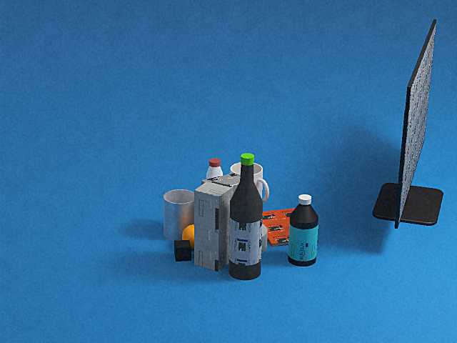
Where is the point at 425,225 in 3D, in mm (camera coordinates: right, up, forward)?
(514, -140, 2658)

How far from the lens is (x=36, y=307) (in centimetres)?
227.0

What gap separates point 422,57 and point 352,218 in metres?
0.461

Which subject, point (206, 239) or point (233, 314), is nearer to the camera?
point (233, 314)

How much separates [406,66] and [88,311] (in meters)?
2.005

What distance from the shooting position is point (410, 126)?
8.026 ft

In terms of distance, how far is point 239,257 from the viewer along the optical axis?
7.771ft

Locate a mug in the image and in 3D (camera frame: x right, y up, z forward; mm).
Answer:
(178, 213), at (-125, -103, 2529)

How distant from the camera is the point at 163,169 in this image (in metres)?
2.959

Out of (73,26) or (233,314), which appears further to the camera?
(73,26)

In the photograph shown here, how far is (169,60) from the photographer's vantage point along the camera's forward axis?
3.880 meters

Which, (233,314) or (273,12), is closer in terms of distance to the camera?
(233,314)

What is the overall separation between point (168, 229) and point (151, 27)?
187.9cm

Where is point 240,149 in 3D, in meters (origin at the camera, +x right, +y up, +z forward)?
(0.036, 0.066, 3.101)

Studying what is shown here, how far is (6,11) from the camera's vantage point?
4.477 metres

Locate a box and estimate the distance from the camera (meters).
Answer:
(212, 225), 2.383 meters

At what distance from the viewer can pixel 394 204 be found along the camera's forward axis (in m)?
2.750

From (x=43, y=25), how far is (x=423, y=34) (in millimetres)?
1585

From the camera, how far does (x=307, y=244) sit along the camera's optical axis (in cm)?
243.0
